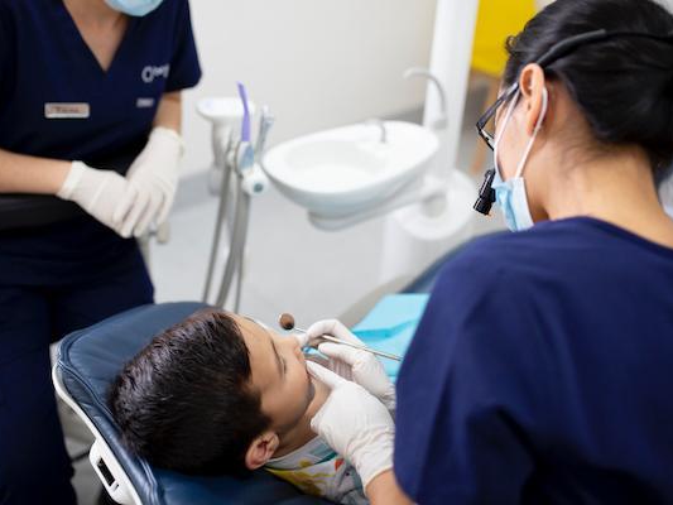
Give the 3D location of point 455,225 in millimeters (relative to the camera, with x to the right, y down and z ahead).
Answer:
(369, -84, 2139)

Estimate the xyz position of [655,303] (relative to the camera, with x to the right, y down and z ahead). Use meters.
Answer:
(0.30, 0.05, 0.66)

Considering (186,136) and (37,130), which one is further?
(186,136)

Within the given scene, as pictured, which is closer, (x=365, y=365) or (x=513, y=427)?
(x=513, y=427)

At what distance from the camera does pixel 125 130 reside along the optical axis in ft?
4.75

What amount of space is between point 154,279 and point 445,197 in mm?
1095

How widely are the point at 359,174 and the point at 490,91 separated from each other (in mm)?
1845

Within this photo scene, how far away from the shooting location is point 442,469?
2.21ft

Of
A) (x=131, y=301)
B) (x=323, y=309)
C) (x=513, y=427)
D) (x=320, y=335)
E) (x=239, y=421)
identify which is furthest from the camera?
(x=323, y=309)

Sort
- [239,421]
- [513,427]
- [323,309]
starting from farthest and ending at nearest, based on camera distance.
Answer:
[323,309] > [239,421] > [513,427]

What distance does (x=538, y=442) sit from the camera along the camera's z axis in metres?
0.64

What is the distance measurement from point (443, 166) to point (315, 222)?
0.50 metres

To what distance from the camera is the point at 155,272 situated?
253 cm

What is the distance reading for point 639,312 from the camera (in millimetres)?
650

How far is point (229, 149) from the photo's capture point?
158 cm

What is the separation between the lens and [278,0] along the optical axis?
270cm

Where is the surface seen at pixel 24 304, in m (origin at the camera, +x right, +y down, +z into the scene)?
(-0.61, 0.10, 1.34)

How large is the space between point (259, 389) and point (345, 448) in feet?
0.55

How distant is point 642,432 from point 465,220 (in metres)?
1.53

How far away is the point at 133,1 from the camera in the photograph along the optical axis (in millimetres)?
1257

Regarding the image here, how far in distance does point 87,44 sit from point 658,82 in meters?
1.03

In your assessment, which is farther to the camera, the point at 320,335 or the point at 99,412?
the point at 320,335

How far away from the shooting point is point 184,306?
1.32m
